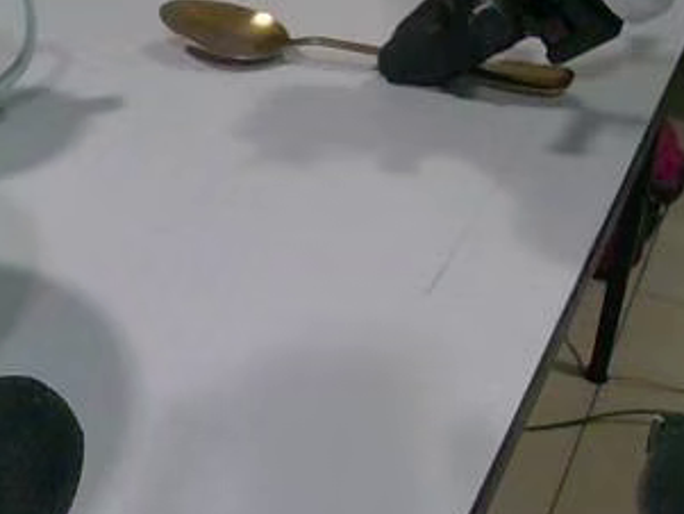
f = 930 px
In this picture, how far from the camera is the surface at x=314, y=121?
379 millimeters.
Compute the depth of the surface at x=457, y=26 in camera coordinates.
374 millimeters.
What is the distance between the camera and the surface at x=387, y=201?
335 millimeters.
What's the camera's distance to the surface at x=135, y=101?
398 millimeters.
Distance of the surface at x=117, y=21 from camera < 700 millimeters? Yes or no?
Yes.
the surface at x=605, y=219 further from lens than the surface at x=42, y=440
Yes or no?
Yes.
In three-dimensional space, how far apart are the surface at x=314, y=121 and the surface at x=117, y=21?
143 millimeters.
